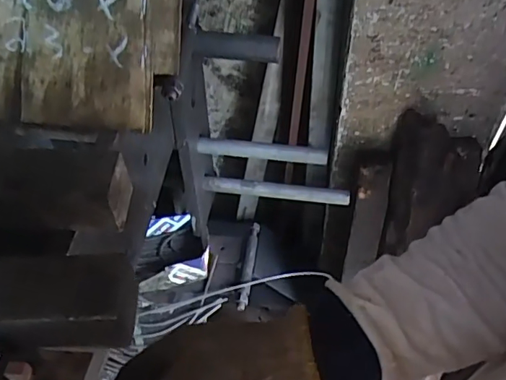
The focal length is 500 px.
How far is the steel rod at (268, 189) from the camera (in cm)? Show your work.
Edge pixels: (203, 183), (350, 199)
Physical span ≈ 26.0 cm
Apparent span = √((350 − 203)² + (199 − 183)²) = 148 px
Distance = focal length × physical span / apparent span = 500 × 26.0 / 148 = 87.8 cm
